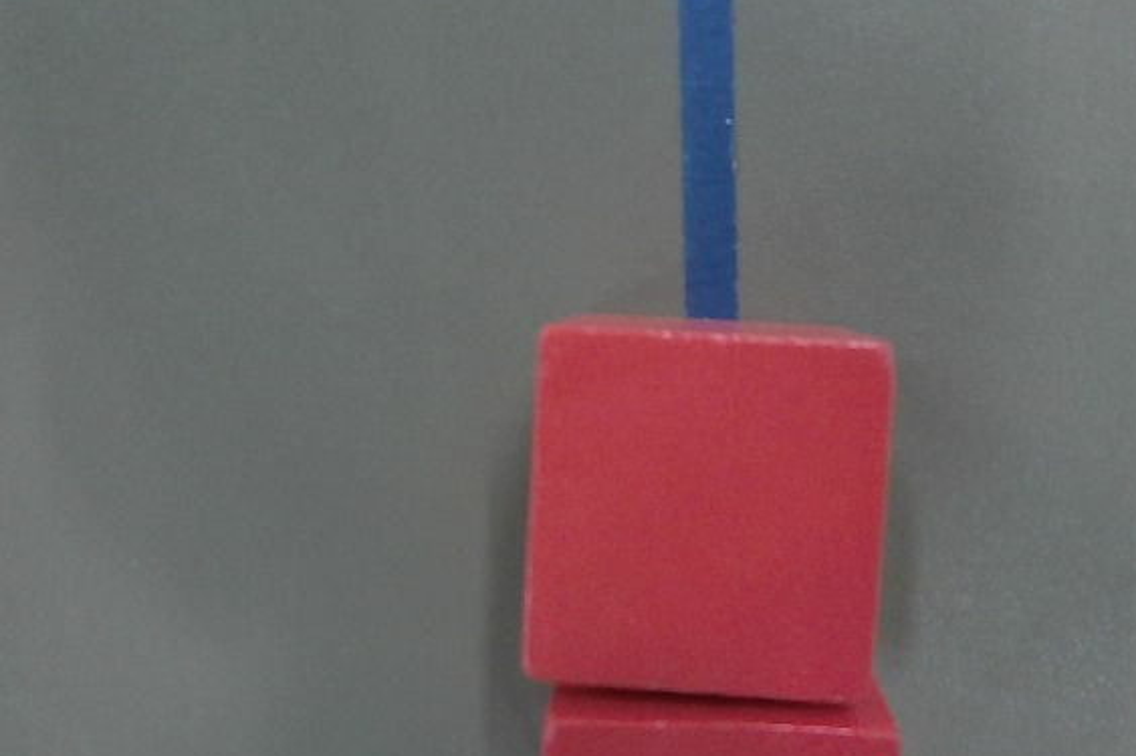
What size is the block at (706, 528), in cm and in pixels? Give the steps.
True span ≈ 5.2 cm
Edge pixels: (696, 692), (720, 323)
Span in pixels = √((720 - 696)² + (692 - 323)²) = 370 px
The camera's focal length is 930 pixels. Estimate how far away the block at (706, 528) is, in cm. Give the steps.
Depth = focal length × true span / span in pixels = 930 × 5.2 / 370 = 13.1 cm
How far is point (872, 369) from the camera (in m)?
0.125
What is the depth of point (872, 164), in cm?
17.1
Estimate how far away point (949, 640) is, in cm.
17.8
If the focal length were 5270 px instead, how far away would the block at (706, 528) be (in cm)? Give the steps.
Depth = focal length × true span / span in pixels = 5270 × 5.2 / 370 = 74.1 cm
